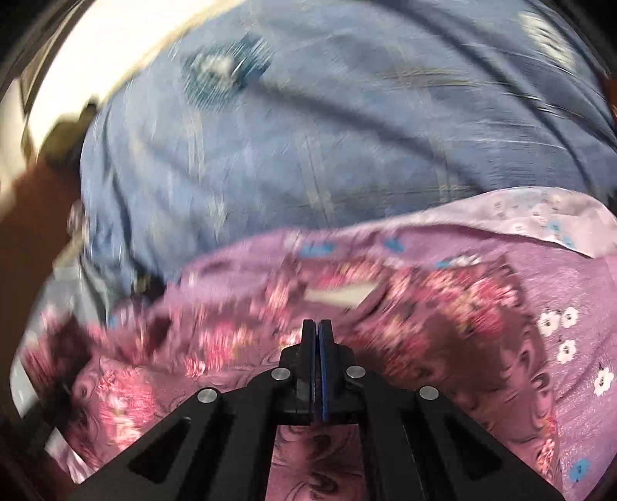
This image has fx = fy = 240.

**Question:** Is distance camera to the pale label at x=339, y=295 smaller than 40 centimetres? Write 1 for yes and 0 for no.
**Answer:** 1

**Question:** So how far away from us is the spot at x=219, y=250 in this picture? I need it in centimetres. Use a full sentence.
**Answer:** Seen from the camera, the spot at x=219, y=250 lies at a depth of 33.6 centimetres.

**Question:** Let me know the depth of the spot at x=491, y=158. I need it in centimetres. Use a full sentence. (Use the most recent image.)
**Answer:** Judging by eye, the spot at x=491, y=158 is 21.2 centimetres from the camera.

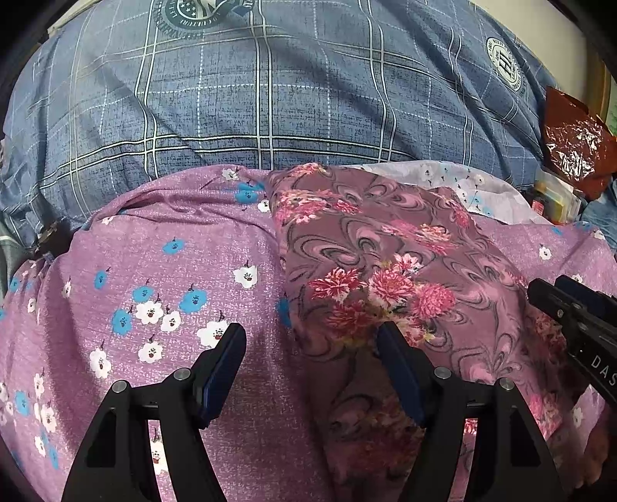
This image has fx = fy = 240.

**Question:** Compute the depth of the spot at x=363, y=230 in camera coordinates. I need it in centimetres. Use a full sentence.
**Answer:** Along the camera's viewing axis, the spot at x=363, y=230 is 17.4 centimetres out.

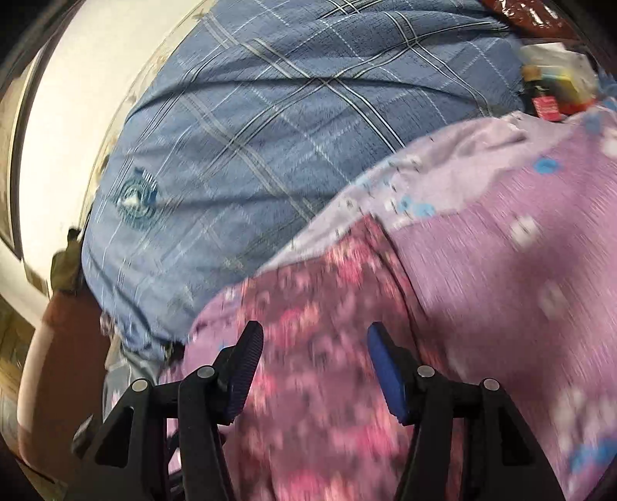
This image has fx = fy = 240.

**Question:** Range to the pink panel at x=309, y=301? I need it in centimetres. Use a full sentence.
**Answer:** Measured from the camera, the pink panel at x=309, y=301 is 23.9 centimetres away.

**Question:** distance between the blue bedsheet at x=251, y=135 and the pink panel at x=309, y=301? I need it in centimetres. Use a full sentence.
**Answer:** The direct distance between the blue bedsheet at x=251, y=135 and the pink panel at x=309, y=301 works out to 22.9 centimetres.

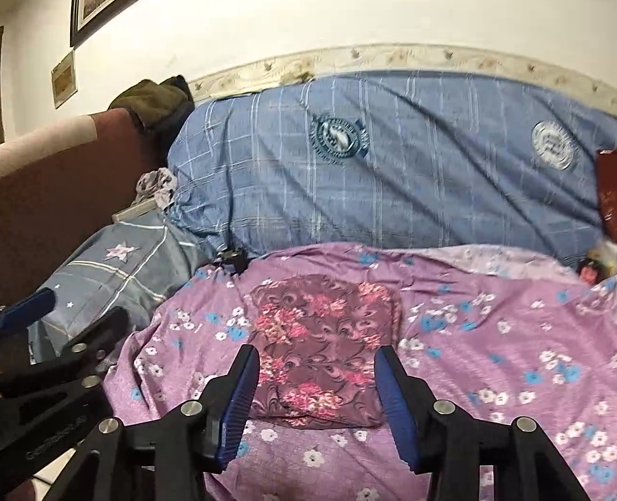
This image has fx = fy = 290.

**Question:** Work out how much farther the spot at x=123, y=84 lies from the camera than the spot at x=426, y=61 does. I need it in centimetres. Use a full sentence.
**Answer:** Compared with the spot at x=426, y=61, the spot at x=123, y=84 is farther from the lens by 25.5 centimetres.

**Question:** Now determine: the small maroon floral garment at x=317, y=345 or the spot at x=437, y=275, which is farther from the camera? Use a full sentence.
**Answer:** Between the small maroon floral garment at x=317, y=345 and the spot at x=437, y=275, the one lying at greater depth is the spot at x=437, y=275.

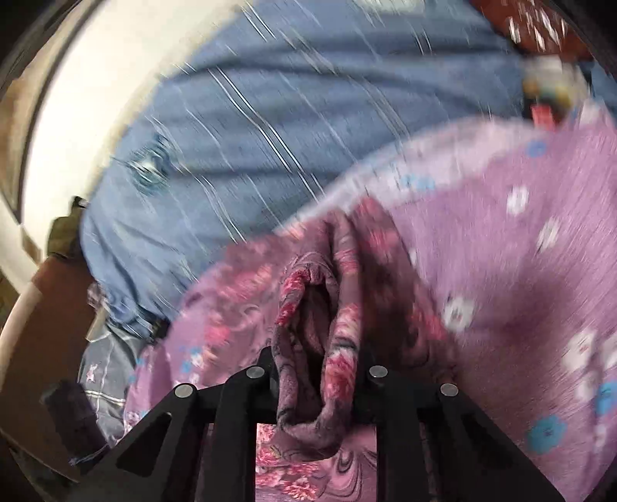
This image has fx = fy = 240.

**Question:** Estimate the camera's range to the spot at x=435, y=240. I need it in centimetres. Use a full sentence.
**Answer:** Seen from the camera, the spot at x=435, y=240 lies at a depth of 18.8 centimetres.

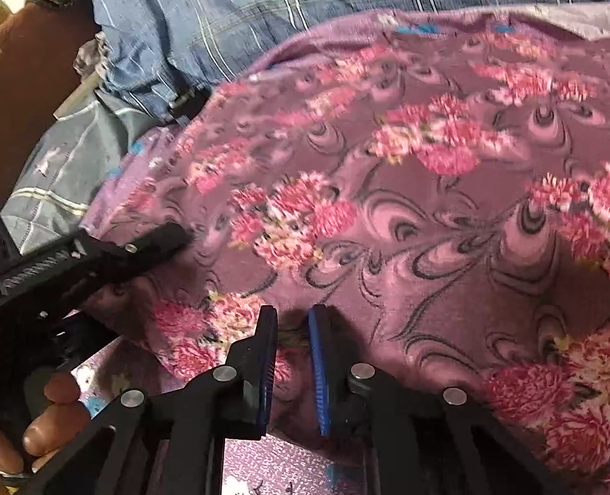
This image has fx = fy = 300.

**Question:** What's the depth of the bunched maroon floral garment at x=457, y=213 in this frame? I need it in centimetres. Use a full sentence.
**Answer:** The distance between the camera and the bunched maroon floral garment at x=457, y=213 comes out to 11.2 centimetres.

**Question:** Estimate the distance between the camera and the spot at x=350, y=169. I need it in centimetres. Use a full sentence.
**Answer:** In this image, the depth of the spot at x=350, y=169 is roughly 15.2 centimetres.

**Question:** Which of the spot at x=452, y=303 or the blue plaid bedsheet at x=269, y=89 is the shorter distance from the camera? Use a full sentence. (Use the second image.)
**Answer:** Between the blue plaid bedsheet at x=269, y=89 and the spot at x=452, y=303, the nearer to the camera turns out to be the spot at x=452, y=303.

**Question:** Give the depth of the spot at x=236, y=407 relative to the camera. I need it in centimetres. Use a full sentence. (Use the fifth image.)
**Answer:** The estimated depth of the spot at x=236, y=407 from the camera is 6.3 centimetres.

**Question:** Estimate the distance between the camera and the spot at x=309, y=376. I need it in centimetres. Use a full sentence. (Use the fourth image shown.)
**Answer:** The camera sees the spot at x=309, y=376 at a depth of 34.0 centimetres.

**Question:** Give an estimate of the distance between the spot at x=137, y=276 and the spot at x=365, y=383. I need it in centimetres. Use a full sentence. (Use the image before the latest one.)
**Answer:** The Euclidean distance from the spot at x=137, y=276 to the spot at x=365, y=383 measures 62.1 centimetres.

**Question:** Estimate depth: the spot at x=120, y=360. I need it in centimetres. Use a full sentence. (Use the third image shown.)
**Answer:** The spot at x=120, y=360 appears at a camera distance of 52.3 centimetres.

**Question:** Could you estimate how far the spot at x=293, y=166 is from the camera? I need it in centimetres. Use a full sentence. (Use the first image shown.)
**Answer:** The distance between the lens and the spot at x=293, y=166 is 28.6 centimetres.

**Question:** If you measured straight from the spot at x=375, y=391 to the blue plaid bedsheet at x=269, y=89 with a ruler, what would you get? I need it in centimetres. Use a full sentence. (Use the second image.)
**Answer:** Between the spot at x=375, y=391 and the blue plaid bedsheet at x=269, y=89, the distance is 32.0 centimetres.

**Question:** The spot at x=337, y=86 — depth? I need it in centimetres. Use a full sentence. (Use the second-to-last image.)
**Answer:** Relative to the camera, the spot at x=337, y=86 sits at a depth of 26.5 centimetres.

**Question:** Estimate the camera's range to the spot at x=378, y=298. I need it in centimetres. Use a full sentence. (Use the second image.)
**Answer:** In camera coordinates, the spot at x=378, y=298 has a depth of 13.4 centimetres.

